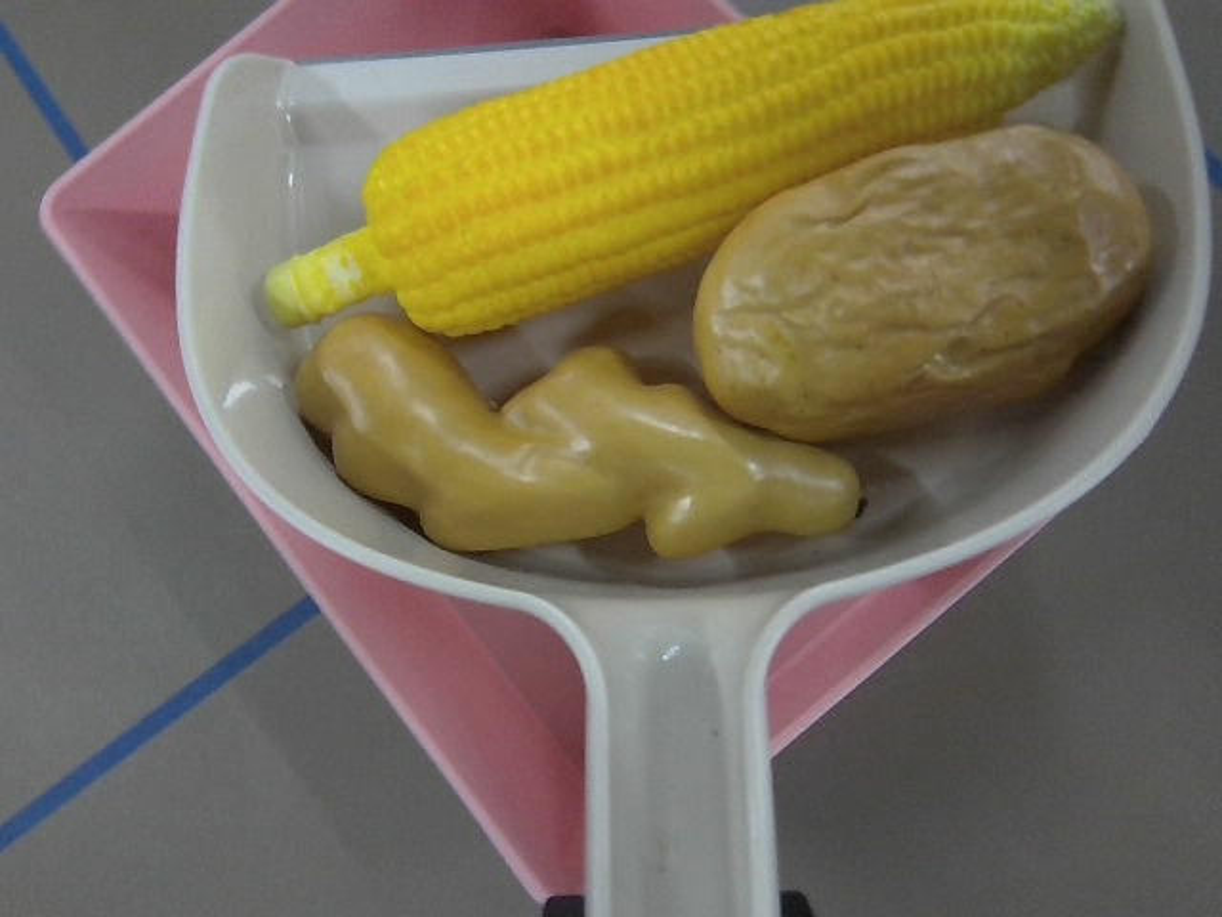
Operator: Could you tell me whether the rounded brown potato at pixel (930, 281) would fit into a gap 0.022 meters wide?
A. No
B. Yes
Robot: A
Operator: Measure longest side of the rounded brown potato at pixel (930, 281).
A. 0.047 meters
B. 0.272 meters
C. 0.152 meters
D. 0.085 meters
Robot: D
